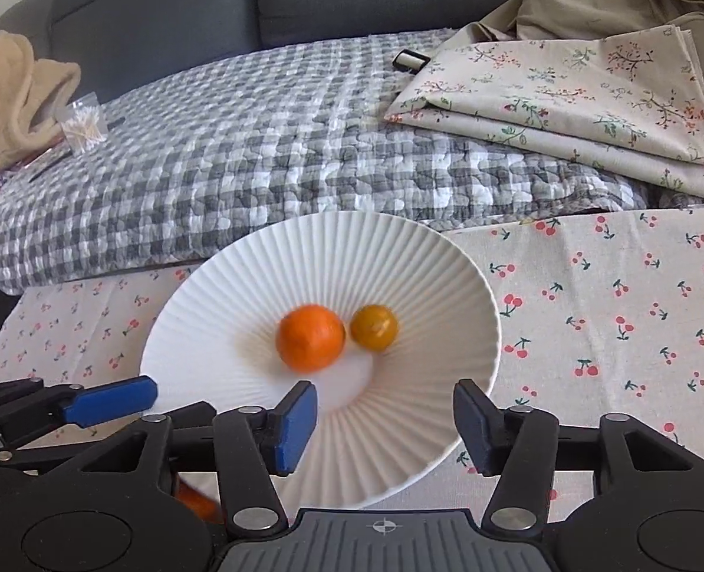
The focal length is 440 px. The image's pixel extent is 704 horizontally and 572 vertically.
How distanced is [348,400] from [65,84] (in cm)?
98.2

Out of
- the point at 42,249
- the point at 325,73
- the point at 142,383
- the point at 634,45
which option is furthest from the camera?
the point at 325,73

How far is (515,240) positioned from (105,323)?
362 millimetres

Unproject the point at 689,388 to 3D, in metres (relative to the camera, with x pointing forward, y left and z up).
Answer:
(0.197, -0.196, -0.061)

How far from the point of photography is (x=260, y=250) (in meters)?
0.318

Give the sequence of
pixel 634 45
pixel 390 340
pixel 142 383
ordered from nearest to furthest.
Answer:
pixel 142 383 < pixel 390 340 < pixel 634 45

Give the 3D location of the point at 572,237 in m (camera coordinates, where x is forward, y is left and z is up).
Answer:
(0.283, -0.156, 0.034)

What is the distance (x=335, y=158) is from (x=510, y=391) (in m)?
0.241

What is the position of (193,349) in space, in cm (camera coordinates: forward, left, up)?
(27.3, 10.4, -4.1)

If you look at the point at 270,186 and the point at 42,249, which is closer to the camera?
the point at 270,186

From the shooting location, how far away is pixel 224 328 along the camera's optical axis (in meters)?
0.290

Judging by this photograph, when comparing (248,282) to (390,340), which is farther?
(248,282)

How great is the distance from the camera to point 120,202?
1.350 ft

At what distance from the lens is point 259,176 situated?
37.7 cm

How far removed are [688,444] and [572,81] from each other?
0.365m

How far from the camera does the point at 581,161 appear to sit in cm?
31.0

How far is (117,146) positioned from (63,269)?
18.0 centimetres

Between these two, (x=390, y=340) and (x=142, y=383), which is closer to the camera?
(x=142, y=383)

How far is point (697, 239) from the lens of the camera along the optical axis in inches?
9.79

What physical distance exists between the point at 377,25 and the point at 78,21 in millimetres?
751

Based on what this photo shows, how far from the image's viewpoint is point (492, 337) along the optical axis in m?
0.221

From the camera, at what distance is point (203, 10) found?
28.46 inches

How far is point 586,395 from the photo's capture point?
0.219 metres
